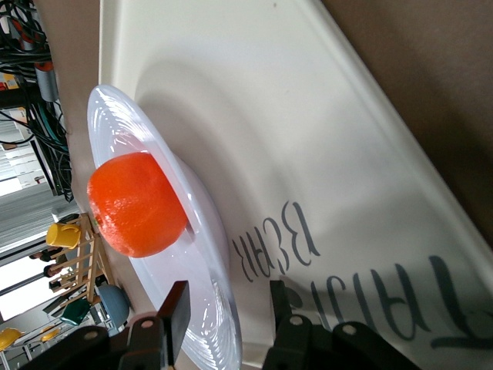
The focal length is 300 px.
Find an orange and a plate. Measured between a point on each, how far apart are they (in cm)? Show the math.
Orange: pixel (137, 203), depth ≈ 19.3 cm
Plate: pixel (116, 124), depth ≈ 21.0 cm
Difference across the image ≈ 5.9 cm
Depth difference = 21.0 − 19.3 = 1.7 cm
Distance = √(difference across the image² + depth difference²) = √(5.9² + 1.7²) = 6.1 cm
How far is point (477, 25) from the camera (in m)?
0.07
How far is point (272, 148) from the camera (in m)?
0.13
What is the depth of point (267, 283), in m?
0.18
